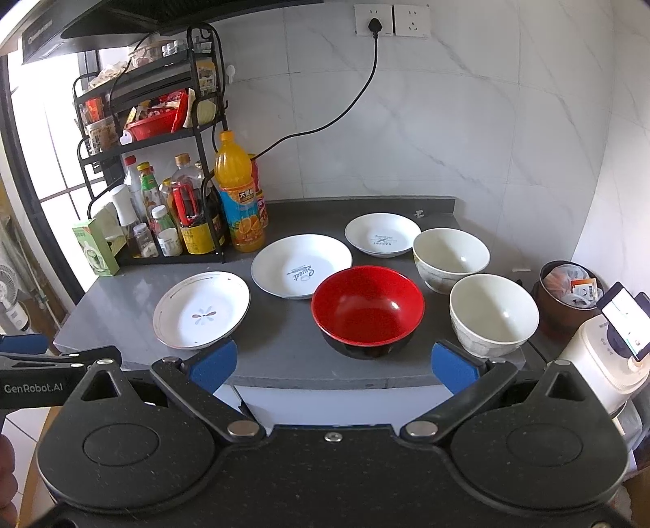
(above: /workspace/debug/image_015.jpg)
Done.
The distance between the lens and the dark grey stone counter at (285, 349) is 47.3 cm.
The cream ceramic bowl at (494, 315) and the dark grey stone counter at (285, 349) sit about 36.0 cm from each other.
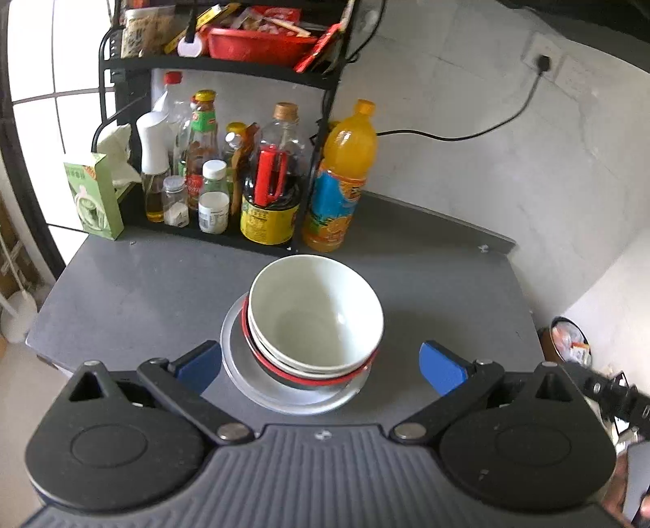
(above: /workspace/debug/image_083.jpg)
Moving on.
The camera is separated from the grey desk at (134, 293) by 41.6 cm.
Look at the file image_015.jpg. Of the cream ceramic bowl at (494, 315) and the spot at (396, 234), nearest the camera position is the cream ceramic bowl at (494, 315).
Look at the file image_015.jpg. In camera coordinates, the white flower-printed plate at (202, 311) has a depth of 54.2 cm.
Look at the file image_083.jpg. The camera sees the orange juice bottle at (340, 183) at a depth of 45.6 cm.
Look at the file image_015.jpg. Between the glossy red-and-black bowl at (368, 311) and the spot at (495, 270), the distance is 66.5 cm.
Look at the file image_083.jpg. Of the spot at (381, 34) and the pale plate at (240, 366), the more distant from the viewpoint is the spot at (381, 34).
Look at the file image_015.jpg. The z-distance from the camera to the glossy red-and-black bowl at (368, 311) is 49.8 cm.
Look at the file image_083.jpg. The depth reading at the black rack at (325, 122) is 39.0 cm.
